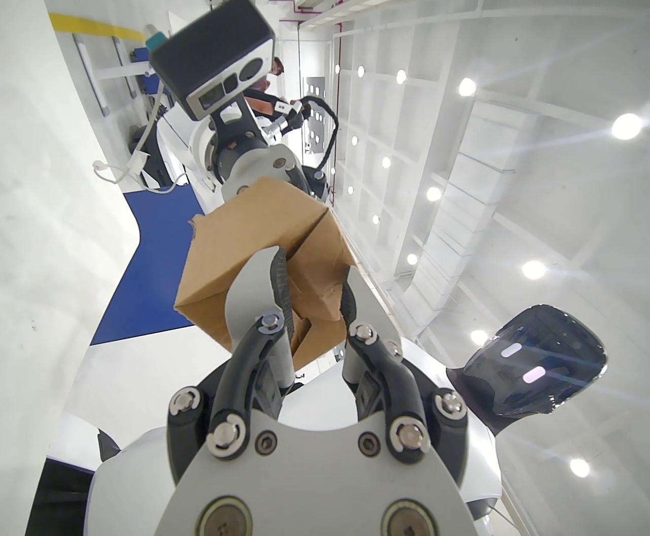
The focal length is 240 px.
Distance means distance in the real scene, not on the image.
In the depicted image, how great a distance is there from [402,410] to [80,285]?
49.5cm

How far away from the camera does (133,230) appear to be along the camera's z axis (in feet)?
1.79

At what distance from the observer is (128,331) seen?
43.78 inches

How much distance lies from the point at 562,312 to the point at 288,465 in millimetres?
552

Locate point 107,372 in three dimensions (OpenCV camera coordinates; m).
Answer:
(-1.227, 0.573, 1.359)

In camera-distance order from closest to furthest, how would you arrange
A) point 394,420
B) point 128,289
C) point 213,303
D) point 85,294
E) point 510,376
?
1. point 394,420
2. point 213,303
3. point 85,294
4. point 510,376
5. point 128,289

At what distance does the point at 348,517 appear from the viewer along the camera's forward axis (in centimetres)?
4.7

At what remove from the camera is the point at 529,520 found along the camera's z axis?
11.328ft

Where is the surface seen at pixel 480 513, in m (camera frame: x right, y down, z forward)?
(0.226, 0.330, 0.301)

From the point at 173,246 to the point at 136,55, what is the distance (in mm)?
2500

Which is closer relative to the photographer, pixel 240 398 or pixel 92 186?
pixel 240 398

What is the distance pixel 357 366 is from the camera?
0.281ft

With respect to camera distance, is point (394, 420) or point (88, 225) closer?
point (394, 420)

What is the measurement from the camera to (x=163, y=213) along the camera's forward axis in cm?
96.0

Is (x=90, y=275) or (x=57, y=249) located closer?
(x=57, y=249)

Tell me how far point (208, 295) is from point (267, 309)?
5.6cm

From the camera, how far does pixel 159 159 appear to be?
2.03 metres

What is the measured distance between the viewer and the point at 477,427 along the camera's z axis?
375 mm

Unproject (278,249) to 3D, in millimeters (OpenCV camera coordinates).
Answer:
(-19, -12, 121)

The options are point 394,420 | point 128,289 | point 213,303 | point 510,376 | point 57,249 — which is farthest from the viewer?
point 128,289

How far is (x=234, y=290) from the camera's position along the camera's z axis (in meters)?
0.10

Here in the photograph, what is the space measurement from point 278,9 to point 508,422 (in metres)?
7.93
